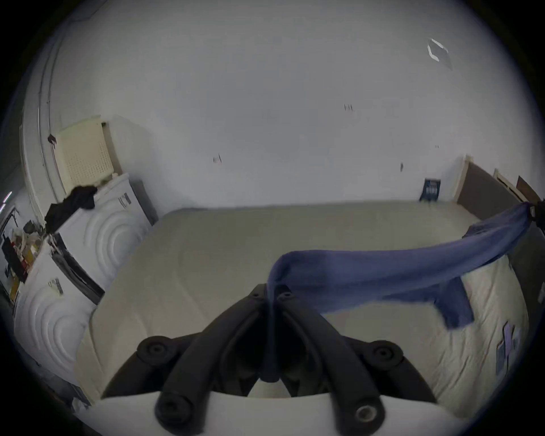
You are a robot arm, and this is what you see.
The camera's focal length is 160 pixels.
**Question:** 0.5 m — is the point at (290, 195) closer than that to the camera? Yes or no?
**Answer:** No.

**Question:** Tell me the distance from the viewpoint to the point at (342, 95).
**Answer:** Roughly 0.524 m.

**Question:** The point at (197, 132) and the point at (131, 203): distance?
**Answer:** I get 0.597 m.

**Question:** What's the spatial distance between the point at (342, 95) and the point at (217, 196)?
**Answer:** They're about 0.839 m apart.

**Question:** is the point at (131, 203) closer than 0.38 m to the camera
Yes or no?
**Answer:** No.

**Question:** For the point at (393, 126) and the point at (217, 196), whose distance to the camera is larger?
**Answer:** Looks like the point at (217, 196).

**Question:** Work out how far the point at (197, 132) is from the camera's viewpoint.
**Answer:** I'd say 0.677 m.

